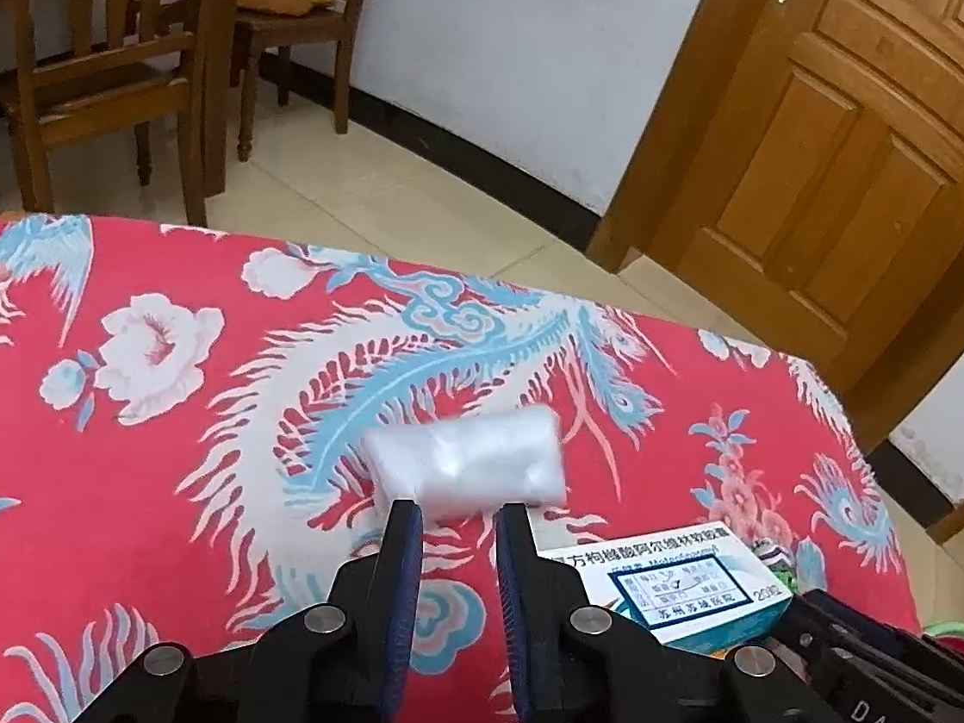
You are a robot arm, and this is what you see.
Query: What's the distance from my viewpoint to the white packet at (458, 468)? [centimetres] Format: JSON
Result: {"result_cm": 18.3}
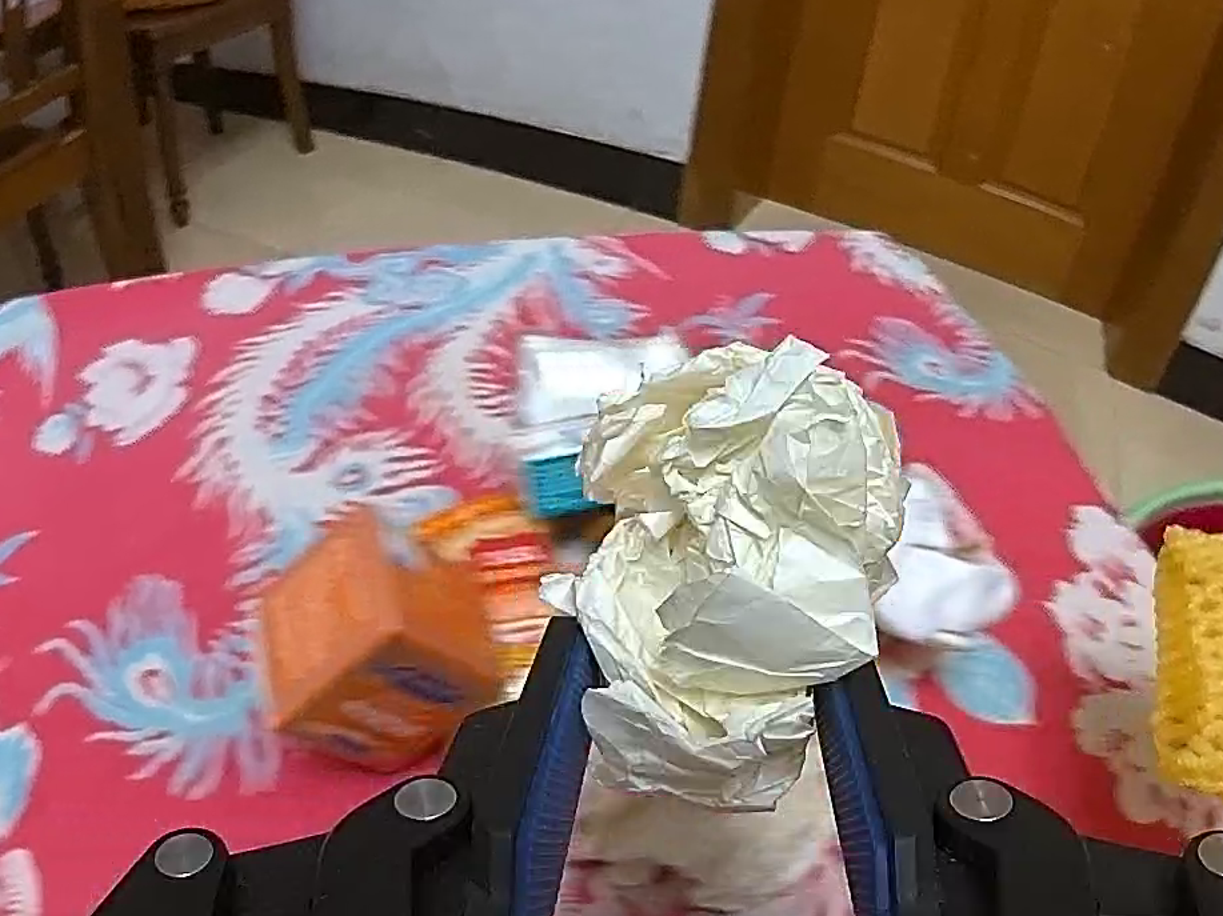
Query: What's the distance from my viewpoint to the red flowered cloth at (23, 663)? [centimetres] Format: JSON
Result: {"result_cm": 19.7}
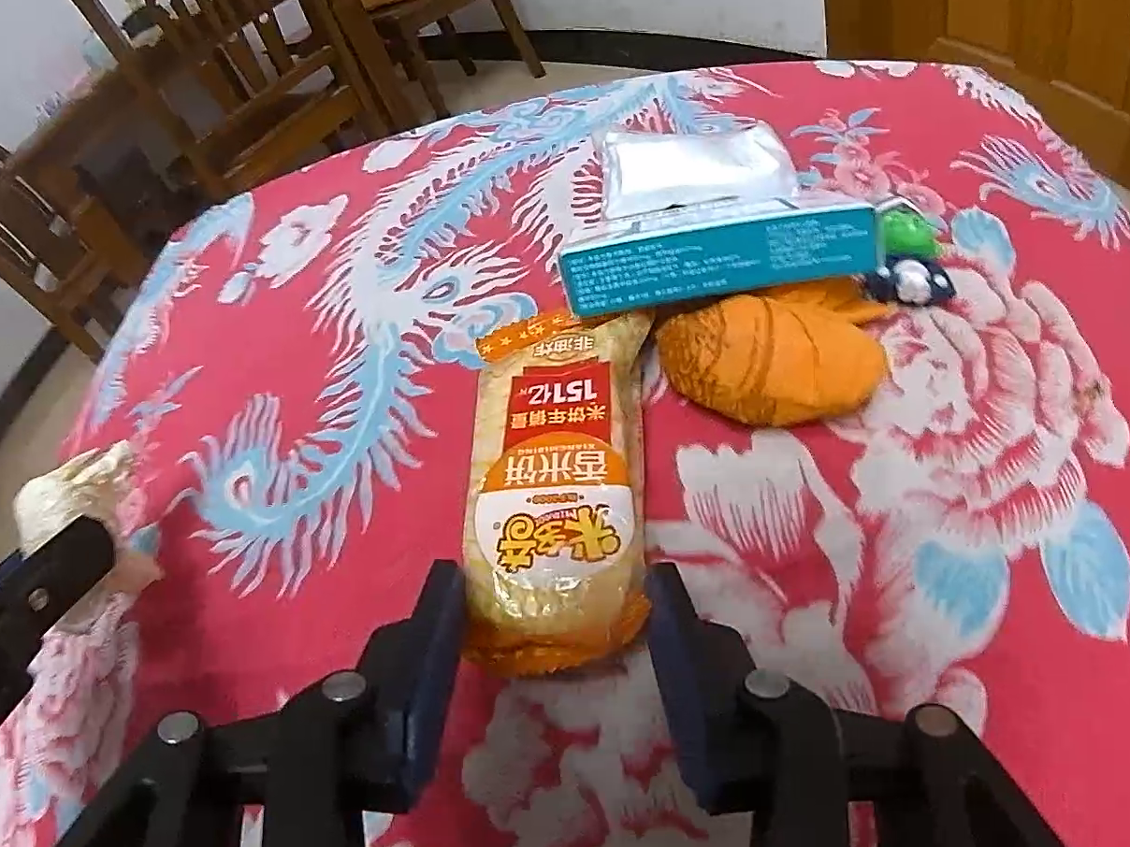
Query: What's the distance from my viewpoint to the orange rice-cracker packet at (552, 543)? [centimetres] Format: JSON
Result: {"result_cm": 12.1}
